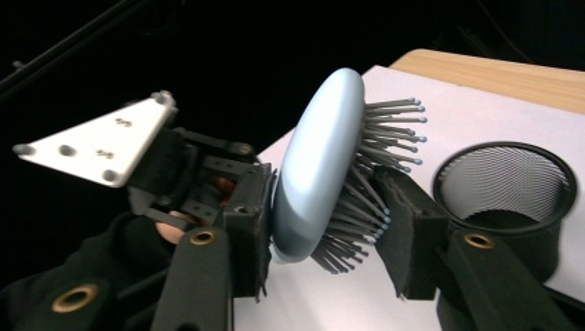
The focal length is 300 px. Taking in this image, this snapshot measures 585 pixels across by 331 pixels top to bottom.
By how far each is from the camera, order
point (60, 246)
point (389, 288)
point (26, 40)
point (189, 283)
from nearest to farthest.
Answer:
1. point (189, 283)
2. point (389, 288)
3. point (26, 40)
4. point (60, 246)

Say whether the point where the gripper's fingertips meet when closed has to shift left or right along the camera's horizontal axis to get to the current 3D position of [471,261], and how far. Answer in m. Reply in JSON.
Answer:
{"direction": "right", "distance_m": 0.027}

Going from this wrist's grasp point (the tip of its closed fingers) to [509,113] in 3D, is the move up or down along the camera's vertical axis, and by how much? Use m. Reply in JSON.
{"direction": "up", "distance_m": 0.073}

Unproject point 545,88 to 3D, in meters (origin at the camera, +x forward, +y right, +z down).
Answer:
(0.404, 0.345, -0.104)

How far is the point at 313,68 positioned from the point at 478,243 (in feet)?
3.970

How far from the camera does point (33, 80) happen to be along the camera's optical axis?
2.655 feet

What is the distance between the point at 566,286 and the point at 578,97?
10.33 inches

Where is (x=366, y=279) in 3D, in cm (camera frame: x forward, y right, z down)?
(32.5, 8.1, 12.4)

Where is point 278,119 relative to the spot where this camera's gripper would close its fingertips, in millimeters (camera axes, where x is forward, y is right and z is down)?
(1121, -66, -196)

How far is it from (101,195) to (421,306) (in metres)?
1.080

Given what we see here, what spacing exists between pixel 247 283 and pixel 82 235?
1.234 m

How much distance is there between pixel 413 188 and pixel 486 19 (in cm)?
147.0

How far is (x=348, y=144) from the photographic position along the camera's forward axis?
8.2cm

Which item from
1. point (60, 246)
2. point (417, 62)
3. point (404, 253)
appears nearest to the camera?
point (404, 253)

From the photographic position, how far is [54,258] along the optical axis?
1031mm

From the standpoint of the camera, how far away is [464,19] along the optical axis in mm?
1254

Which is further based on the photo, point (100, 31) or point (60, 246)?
point (60, 246)

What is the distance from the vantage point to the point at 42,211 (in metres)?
0.957

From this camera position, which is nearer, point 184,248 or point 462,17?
point 184,248

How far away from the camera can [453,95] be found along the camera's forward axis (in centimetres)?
45.4

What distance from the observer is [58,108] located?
2.844ft

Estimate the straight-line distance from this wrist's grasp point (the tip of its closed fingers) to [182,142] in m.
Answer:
0.150

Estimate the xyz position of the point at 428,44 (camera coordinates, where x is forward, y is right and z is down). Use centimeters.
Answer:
(137.7, 63.0, -55.7)

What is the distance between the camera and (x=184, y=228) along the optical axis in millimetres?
210

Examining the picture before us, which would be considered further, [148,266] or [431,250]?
[148,266]

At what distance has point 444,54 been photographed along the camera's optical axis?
1.864 feet

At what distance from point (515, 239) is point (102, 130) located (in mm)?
272
